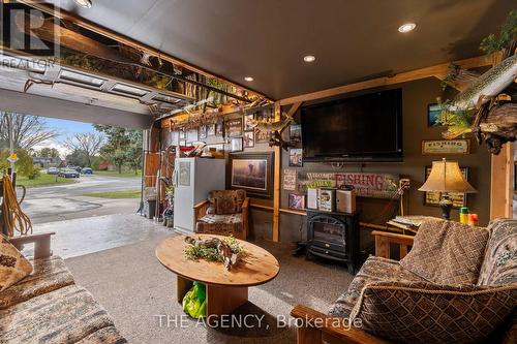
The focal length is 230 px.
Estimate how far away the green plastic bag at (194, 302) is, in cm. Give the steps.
Opposite edges: (194, 281), (194, 318)
Physical span: about 34.3 cm
Apparent span = 318 - 281 = 37 px
Distance from the camera = focal length * physical span / apparent span = 230 * 34.3 / 37 = 213.2 cm
